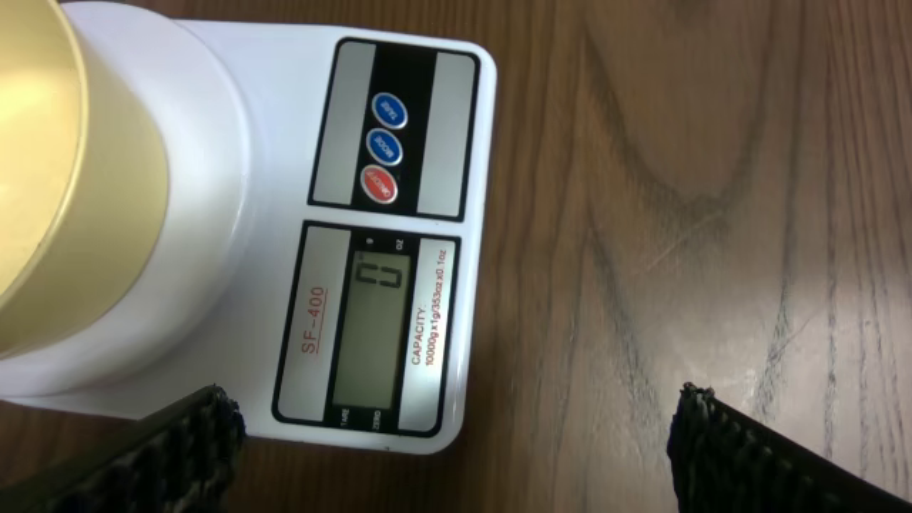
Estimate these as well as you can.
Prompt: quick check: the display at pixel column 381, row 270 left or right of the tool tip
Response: left

